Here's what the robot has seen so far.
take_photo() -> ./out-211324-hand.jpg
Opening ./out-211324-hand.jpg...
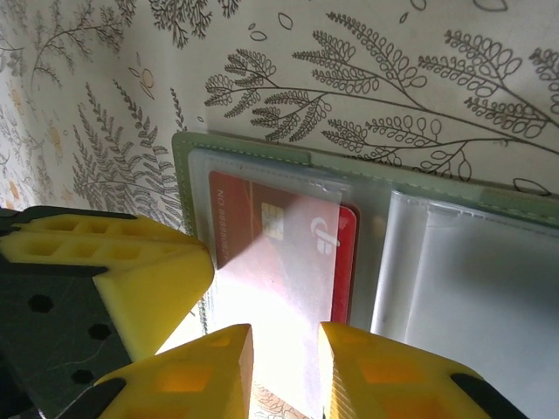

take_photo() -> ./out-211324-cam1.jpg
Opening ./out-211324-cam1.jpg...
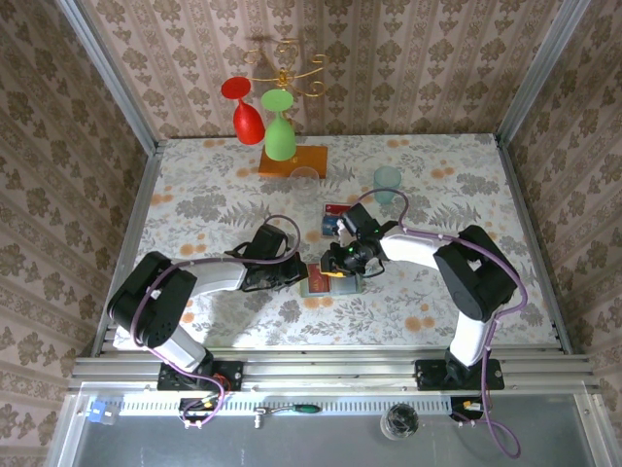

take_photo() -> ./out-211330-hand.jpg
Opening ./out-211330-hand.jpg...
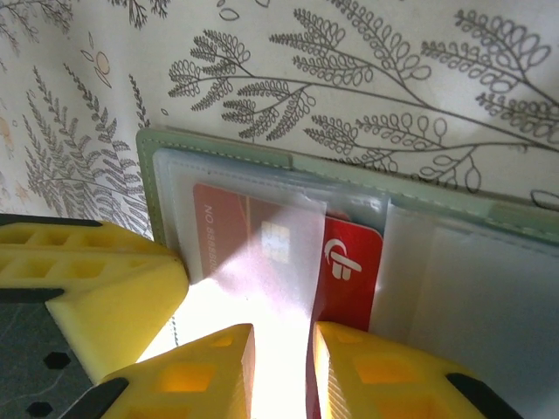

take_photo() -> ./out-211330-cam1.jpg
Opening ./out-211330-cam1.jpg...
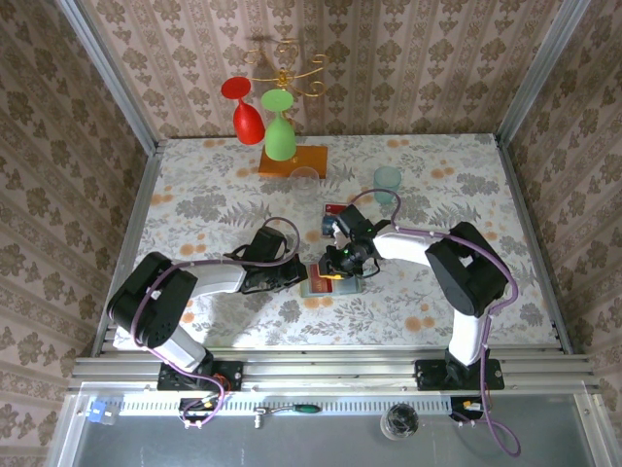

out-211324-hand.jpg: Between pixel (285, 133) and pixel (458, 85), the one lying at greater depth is pixel (285, 133).
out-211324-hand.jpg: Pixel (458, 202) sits 8 centimetres from the camera.
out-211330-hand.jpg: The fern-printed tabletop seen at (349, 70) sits 7 centimetres from the camera.
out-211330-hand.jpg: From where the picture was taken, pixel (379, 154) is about 7 centimetres away.
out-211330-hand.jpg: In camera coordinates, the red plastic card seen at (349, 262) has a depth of 8 centimetres.
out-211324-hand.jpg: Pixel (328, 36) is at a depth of 8 centimetres.
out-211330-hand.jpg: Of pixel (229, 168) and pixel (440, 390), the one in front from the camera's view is pixel (440, 390).
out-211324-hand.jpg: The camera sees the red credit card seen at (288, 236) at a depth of 11 centimetres.
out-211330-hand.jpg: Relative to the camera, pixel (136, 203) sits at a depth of 14 centimetres.
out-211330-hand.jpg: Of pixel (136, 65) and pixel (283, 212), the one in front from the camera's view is pixel (283, 212).
